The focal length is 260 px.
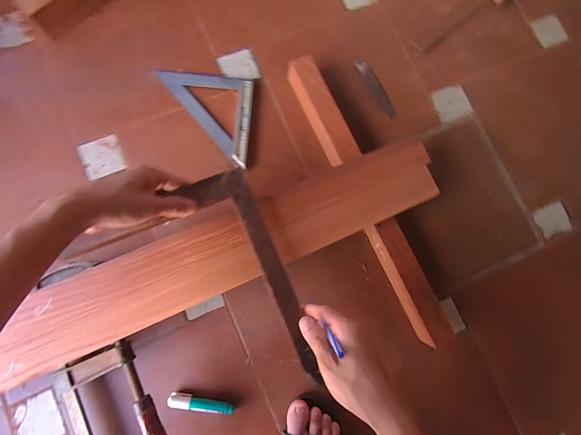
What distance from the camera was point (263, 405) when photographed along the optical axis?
0.451 meters

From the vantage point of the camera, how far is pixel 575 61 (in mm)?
583

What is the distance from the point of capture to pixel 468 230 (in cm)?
52.7

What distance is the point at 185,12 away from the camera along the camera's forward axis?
52.3 cm

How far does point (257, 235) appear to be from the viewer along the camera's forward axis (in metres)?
0.369

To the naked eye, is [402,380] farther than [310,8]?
No

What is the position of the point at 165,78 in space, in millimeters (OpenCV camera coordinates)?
(-242, -268, 508)

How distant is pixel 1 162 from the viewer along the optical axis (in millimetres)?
466

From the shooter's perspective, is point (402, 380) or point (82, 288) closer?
point (82, 288)

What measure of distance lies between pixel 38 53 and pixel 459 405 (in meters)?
1.016

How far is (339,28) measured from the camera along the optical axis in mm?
557

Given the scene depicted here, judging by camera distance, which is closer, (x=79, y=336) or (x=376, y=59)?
(x=79, y=336)

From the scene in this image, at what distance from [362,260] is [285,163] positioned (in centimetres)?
23.2

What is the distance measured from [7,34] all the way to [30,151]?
0.234 metres

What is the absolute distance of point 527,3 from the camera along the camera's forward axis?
1.929ft

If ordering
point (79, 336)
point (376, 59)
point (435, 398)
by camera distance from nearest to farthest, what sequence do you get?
point (79, 336) → point (435, 398) → point (376, 59)

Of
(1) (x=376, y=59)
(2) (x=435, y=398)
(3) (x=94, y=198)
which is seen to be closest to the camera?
(3) (x=94, y=198)

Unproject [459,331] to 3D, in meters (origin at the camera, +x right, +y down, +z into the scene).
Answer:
(0.315, 0.212, 0.496)

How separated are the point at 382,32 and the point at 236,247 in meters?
0.542

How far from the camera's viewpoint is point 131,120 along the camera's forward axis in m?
0.496

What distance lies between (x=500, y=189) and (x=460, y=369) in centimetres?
35.3

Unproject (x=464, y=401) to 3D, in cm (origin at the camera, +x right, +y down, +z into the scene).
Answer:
(31.5, 33.5, 48.3)

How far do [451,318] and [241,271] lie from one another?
40.7 centimetres
